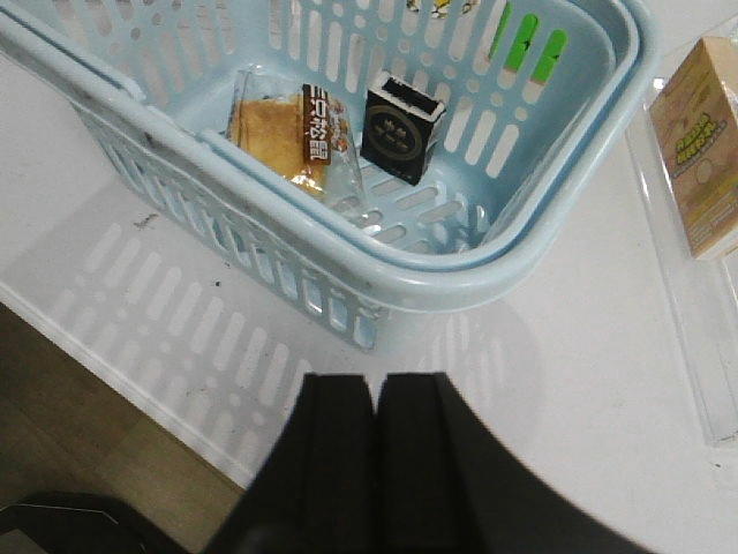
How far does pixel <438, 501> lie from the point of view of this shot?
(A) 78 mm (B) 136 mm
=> A
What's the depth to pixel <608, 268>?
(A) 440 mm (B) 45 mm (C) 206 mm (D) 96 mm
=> A
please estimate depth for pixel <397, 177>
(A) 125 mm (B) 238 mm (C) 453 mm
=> C
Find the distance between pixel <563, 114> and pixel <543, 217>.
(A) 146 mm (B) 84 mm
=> A
